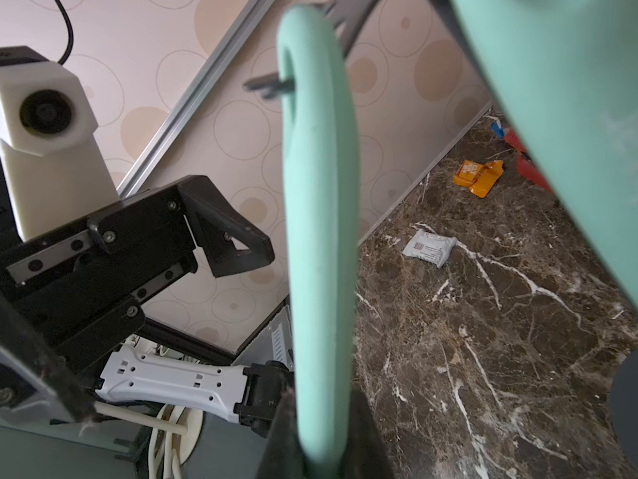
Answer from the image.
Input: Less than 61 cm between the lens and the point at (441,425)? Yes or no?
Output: yes
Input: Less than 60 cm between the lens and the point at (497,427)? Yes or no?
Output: yes
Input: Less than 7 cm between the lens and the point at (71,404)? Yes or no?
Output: no
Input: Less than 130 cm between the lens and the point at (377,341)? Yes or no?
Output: yes
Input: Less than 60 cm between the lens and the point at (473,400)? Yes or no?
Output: yes
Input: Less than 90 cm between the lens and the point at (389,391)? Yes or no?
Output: yes
